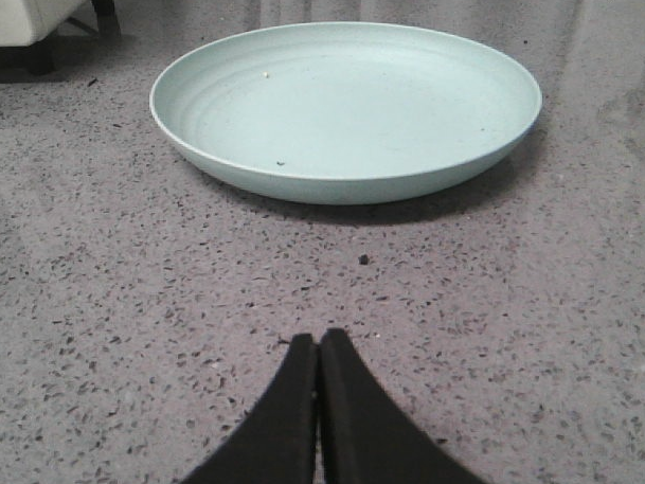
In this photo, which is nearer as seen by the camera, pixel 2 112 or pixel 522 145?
pixel 522 145

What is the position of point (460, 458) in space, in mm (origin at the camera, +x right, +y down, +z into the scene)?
(37, 58, 143)

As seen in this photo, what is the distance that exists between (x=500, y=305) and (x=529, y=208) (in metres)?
0.065

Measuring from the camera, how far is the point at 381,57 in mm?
344

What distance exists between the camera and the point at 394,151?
263 mm

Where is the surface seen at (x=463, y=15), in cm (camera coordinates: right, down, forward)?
(12.6, -20.3, 46.3)

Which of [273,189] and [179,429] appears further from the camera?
[273,189]

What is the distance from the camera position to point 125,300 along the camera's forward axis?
0.623 feet

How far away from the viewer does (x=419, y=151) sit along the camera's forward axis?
0.861ft

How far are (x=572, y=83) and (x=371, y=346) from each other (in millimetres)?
261

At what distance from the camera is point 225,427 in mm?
151

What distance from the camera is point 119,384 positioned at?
0.162 m

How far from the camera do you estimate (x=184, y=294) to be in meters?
0.192

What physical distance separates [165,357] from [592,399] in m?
0.132

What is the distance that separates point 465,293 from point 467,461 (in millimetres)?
64

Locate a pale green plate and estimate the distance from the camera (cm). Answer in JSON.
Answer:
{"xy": [245, 166], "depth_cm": 20.8}

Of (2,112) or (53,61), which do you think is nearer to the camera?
(2,112)

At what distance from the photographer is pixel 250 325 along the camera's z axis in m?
0.180
